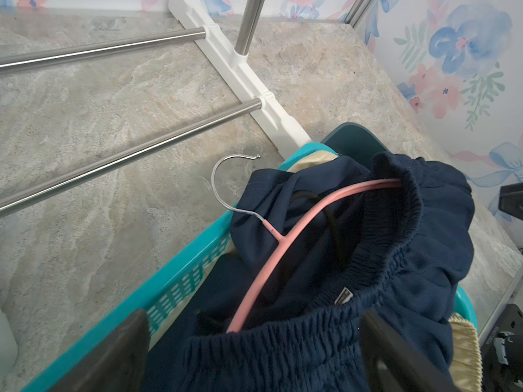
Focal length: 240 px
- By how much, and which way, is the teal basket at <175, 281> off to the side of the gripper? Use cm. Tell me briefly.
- Around 6.2 cm to the left.
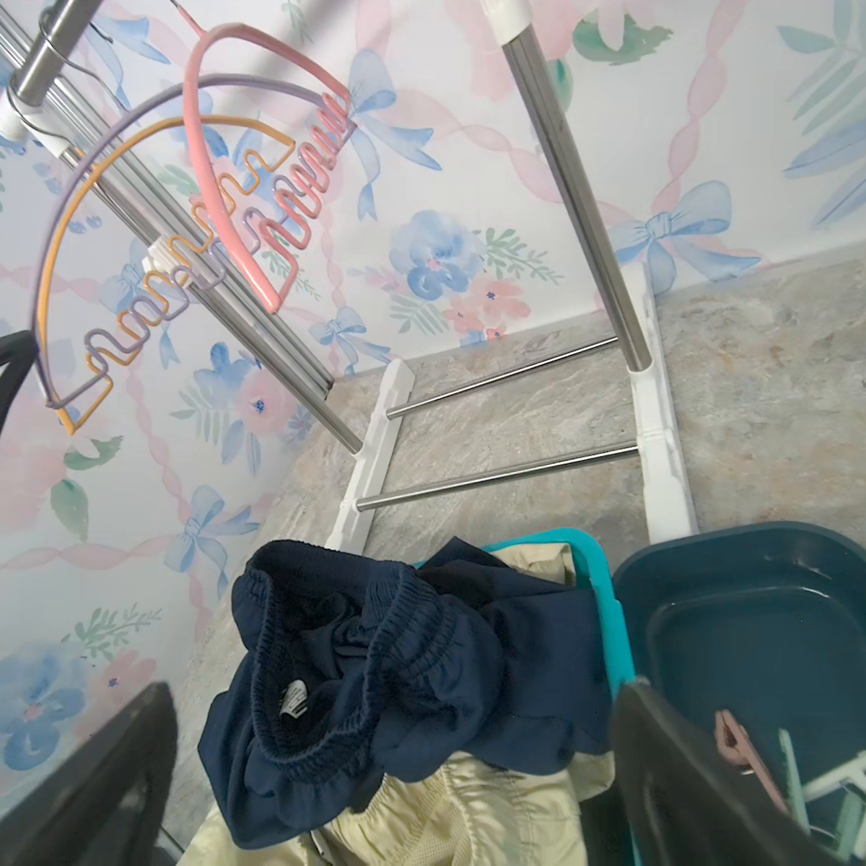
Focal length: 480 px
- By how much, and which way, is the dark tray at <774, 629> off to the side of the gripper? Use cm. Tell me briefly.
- Around 26.8 cm to the right.
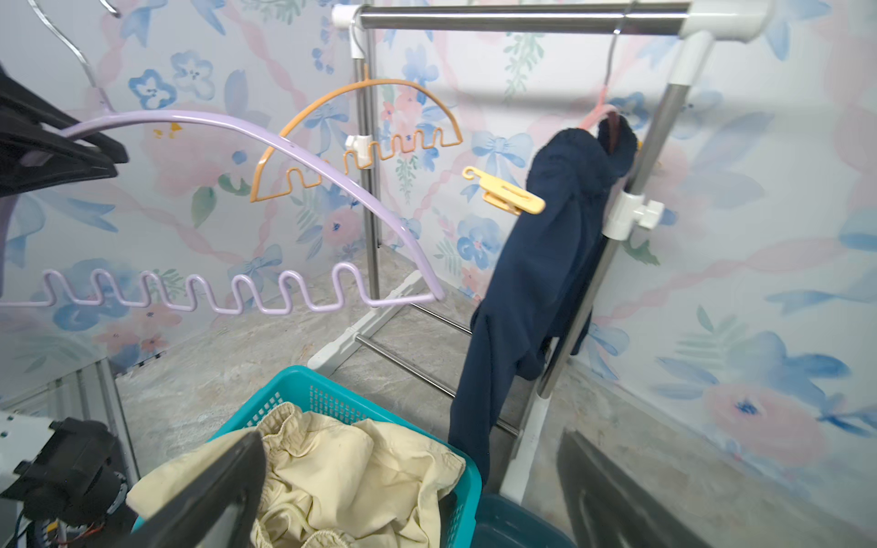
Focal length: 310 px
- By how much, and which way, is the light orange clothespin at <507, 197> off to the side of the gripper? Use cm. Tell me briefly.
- Around 7.3 cm to the right.
